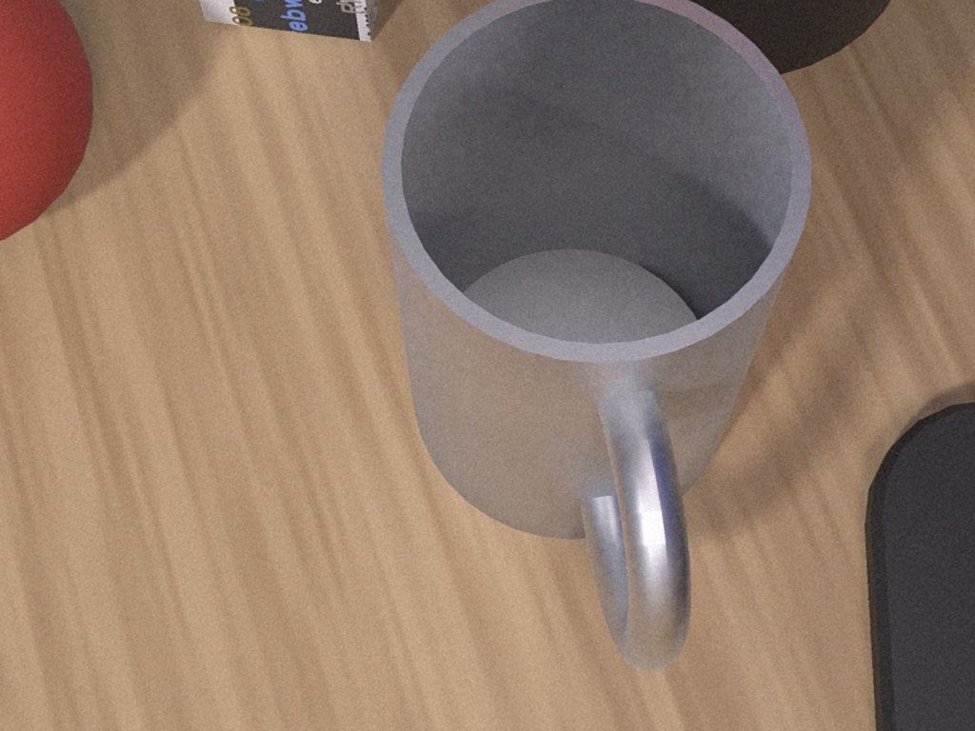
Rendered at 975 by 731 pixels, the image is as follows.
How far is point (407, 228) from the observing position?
0.247 m

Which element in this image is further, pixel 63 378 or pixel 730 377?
pixel 63 378

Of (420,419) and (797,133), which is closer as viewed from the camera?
(797,133)

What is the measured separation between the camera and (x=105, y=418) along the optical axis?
341 millimetres

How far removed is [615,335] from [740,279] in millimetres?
46

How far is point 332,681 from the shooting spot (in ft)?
1.053

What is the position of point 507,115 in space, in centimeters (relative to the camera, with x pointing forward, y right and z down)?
(29.0, 0.3, -4.4)

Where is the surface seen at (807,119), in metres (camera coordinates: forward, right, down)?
(0.365, 0.071, -0.055)

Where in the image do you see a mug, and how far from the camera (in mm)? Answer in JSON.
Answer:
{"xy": [591, 239], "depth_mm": 344}

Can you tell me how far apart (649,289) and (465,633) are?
0.269 feet

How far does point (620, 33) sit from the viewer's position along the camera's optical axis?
271 millimetres

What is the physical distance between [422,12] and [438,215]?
92mm

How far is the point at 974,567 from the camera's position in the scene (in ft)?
1.043

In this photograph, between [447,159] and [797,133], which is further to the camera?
[447,159]

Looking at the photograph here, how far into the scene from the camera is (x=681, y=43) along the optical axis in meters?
0.267

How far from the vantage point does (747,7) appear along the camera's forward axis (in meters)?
0.342

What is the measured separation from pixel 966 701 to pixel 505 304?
0.396 ft

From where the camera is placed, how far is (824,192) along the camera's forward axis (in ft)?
1.176
